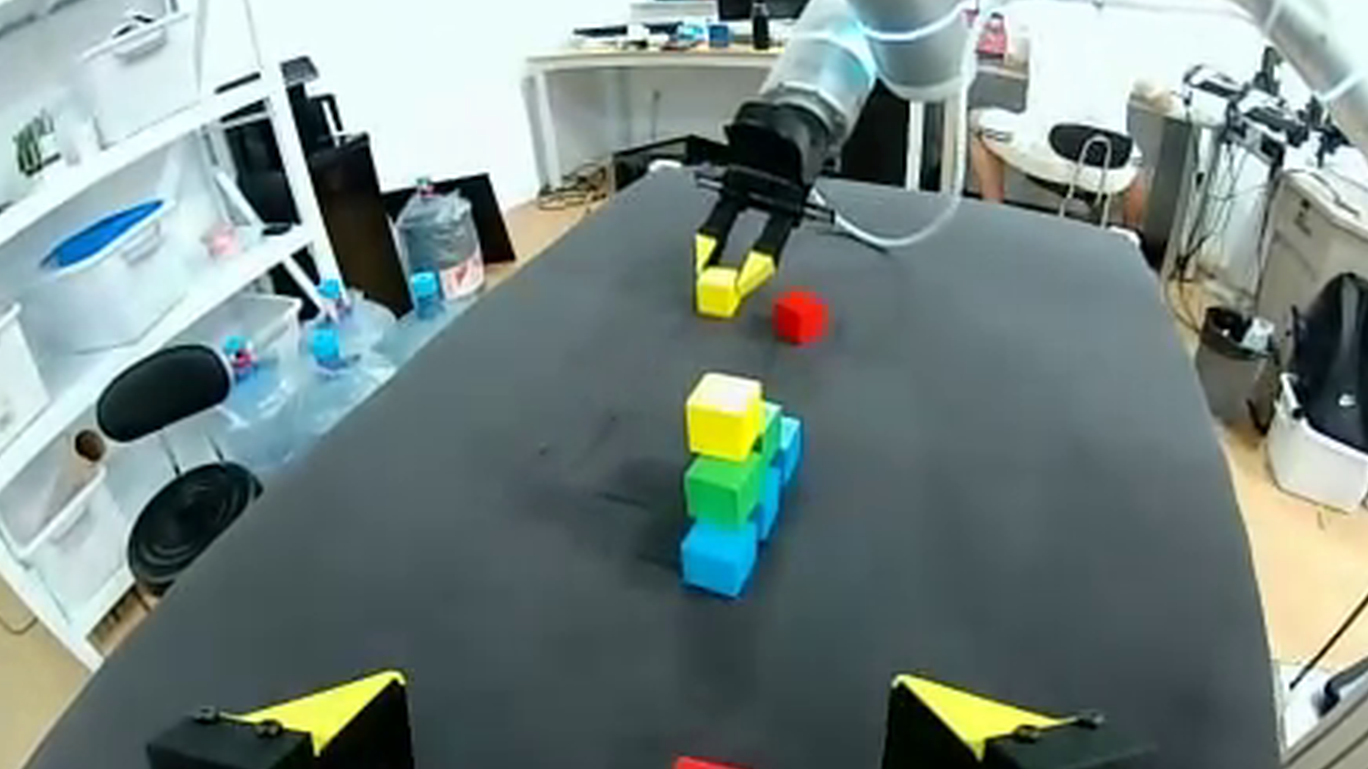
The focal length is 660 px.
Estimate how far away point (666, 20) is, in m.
2.92
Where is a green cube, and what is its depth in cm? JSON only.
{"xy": [723, 491], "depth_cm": 32.4}
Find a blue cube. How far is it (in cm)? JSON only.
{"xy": [716, 557], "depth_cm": 32.6}
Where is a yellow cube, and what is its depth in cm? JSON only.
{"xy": [723, 412], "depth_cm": 32.0}
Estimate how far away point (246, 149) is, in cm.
162.6
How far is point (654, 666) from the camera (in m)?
0.31
